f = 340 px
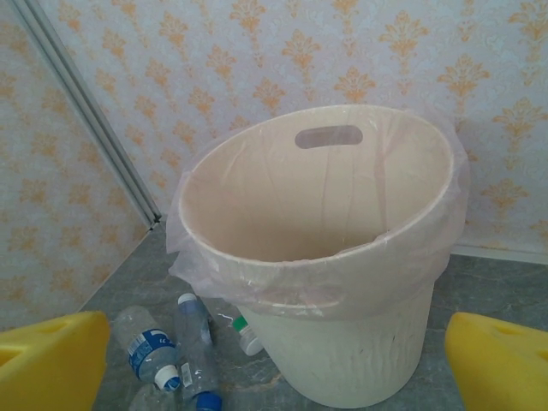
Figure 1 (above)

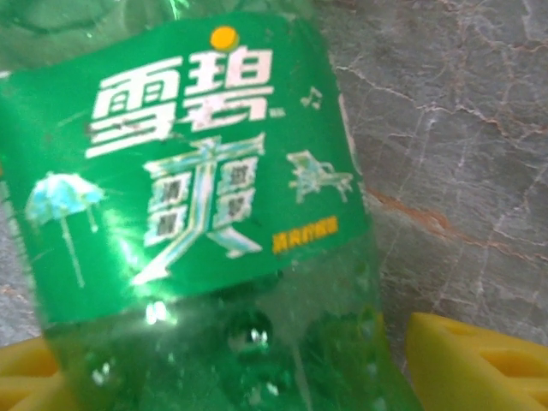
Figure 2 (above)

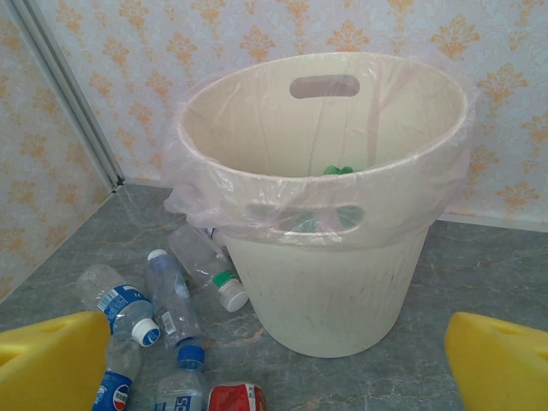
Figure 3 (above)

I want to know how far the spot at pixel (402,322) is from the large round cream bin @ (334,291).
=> about 19.4 cm
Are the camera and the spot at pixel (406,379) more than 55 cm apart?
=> nope
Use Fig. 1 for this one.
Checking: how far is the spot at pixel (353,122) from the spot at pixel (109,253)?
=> about 67.8 cm
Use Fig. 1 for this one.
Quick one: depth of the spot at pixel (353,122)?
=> about 41.7 cm
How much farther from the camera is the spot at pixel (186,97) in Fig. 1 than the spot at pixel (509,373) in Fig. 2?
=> 55.7 cm
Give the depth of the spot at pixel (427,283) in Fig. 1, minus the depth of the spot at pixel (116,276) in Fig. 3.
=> -22.1 cm
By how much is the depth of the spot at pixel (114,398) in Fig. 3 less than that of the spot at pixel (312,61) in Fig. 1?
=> 12.8 cm
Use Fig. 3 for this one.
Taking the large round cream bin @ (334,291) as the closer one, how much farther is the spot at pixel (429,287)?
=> about 17.0 cm
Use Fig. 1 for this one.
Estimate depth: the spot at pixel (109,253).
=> about 81.1 cm
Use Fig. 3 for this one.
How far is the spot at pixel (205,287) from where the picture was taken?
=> about 53.0 cm
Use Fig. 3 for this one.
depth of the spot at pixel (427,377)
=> about 39.1 cm
